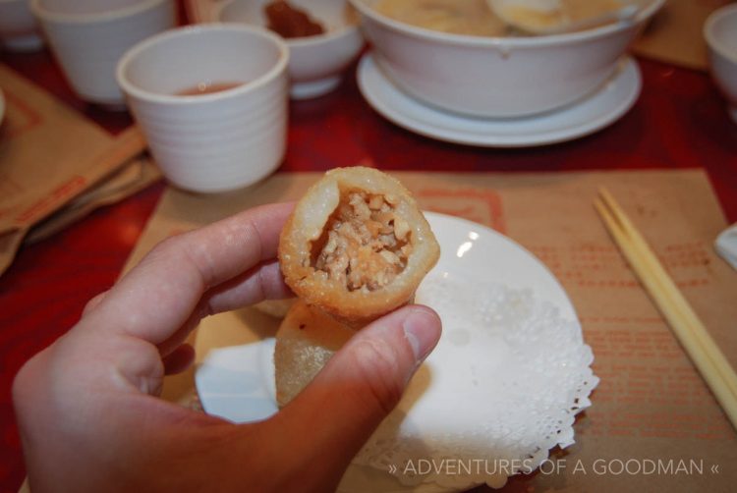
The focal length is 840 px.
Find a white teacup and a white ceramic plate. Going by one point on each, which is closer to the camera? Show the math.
White teacup: at (221, 108), depth ≈ 37.1 cm
White ceramic plate: at (254, 340), depth ≈ 32.1 cm
Compare the depths: 32.1 < 37.1
Closer: white ceramic plate
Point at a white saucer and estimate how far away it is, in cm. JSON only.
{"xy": [503, 128], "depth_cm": 42.6}
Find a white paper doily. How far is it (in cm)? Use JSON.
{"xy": [461, 381], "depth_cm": 30.6}
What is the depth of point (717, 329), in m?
0.33
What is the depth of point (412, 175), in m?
0.42
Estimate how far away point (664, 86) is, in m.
0.48
